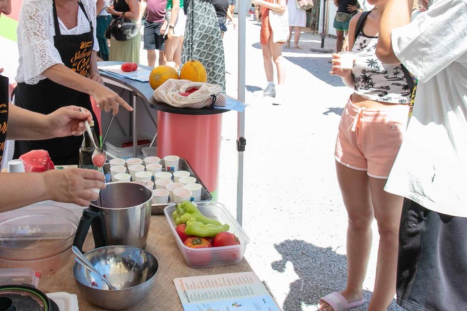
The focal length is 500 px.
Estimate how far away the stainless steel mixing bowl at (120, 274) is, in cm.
130.8
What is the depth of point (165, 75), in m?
3.21
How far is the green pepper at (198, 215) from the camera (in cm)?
166.9
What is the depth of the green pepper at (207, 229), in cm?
153.3
